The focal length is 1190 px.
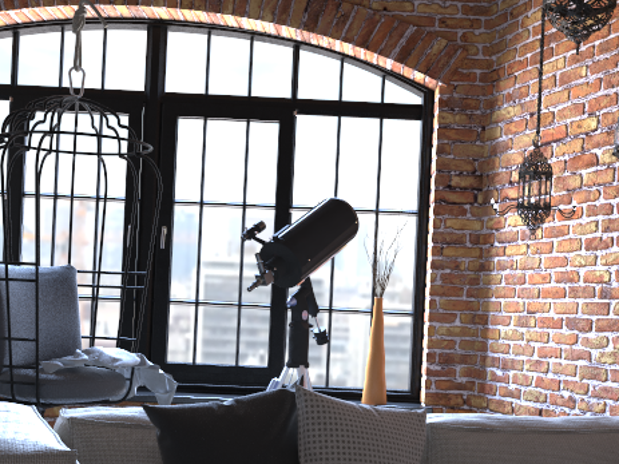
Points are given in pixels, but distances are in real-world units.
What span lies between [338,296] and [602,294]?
39.0 metres

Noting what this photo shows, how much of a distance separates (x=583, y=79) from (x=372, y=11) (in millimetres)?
1308

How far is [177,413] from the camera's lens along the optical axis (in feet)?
10.2

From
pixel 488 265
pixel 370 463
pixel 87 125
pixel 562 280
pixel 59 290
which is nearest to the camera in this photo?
pixel 370 463

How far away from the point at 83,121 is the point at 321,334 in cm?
3950

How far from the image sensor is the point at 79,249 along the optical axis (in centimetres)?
4323

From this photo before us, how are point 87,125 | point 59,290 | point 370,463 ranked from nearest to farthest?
point 370,463 < point 59,290 < point 87,125

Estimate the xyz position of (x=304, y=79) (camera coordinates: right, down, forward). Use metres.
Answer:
(-0.19, -5.59, 44.27)

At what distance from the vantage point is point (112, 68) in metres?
43.8

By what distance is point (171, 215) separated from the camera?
614cm

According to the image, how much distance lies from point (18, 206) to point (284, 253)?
187 cm

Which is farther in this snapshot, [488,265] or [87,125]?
[87,125]

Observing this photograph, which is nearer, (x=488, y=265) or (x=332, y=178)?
(x=488, y=265)

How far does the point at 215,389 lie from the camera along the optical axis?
604 centimetres

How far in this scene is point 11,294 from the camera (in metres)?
4.42

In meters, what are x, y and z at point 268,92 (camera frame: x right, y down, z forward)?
(-1.52, -5.09, 44.21)

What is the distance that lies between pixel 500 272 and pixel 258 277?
136 centimetres

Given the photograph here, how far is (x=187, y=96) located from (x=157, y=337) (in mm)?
1252

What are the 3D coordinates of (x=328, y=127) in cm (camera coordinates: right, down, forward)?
(70, -382, 4411)

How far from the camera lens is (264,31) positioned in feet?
20.1

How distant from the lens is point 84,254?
43231 millimetres

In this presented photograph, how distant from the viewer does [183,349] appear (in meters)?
43.5

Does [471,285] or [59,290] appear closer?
[59,290]
